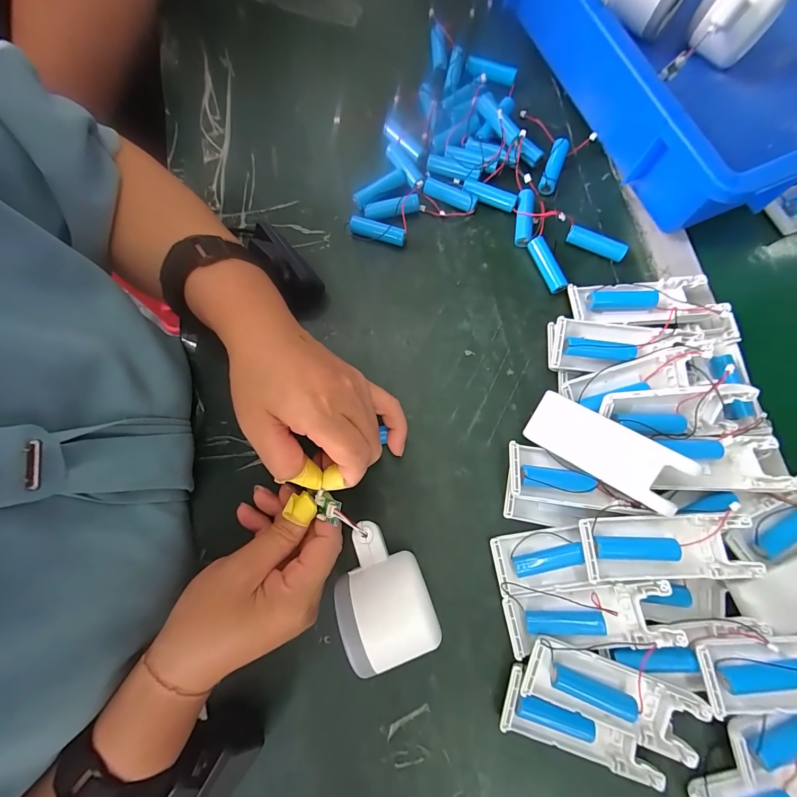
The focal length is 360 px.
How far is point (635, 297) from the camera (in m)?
0.28
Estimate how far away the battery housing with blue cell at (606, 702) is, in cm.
23.4
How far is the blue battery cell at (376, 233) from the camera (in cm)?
31.9
